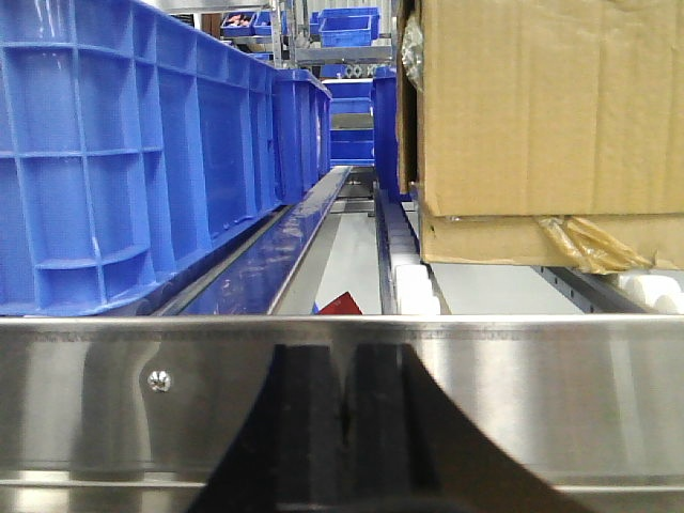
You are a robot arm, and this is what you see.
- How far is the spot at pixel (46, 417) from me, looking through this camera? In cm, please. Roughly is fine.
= 22
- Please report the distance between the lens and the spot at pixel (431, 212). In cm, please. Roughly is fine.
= 36
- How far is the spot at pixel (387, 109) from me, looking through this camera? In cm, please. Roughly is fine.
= 72
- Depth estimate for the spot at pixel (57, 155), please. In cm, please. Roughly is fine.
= 25
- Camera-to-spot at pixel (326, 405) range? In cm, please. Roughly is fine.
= 9
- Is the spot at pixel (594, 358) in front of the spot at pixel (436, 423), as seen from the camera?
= no
